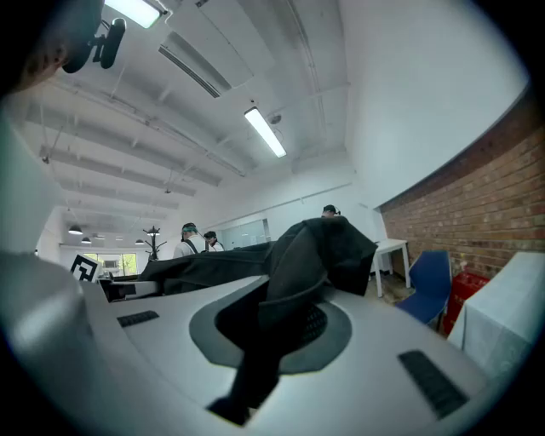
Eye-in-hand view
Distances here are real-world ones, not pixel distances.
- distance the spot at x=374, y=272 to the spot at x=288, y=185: 275.8 cm
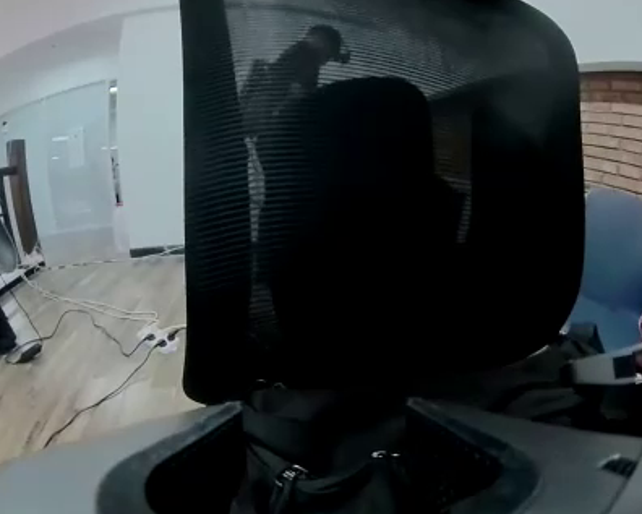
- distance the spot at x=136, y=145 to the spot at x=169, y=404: 191.5 cm
